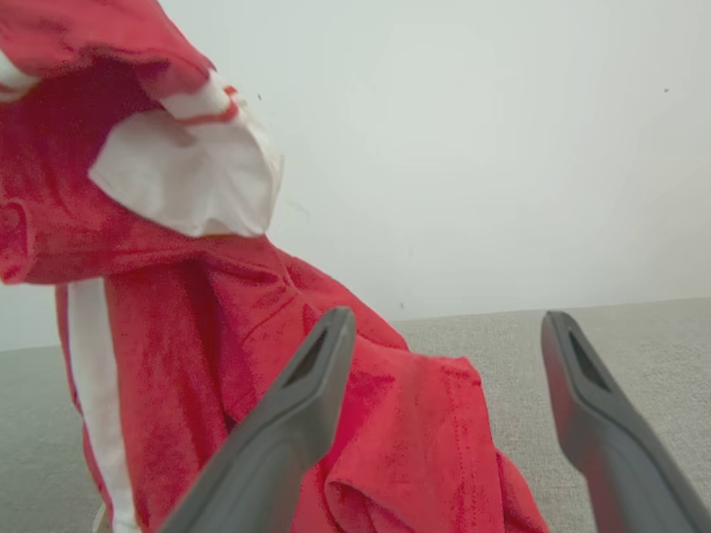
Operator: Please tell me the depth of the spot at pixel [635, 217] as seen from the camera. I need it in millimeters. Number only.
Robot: 629
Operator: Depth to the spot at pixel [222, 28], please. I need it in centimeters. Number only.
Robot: 70.0
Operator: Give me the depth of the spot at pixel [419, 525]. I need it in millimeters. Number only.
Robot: 174
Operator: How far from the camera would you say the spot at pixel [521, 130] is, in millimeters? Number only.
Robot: 637
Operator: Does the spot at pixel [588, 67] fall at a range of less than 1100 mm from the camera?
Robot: Yes
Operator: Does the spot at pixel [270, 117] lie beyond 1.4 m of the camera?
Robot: No
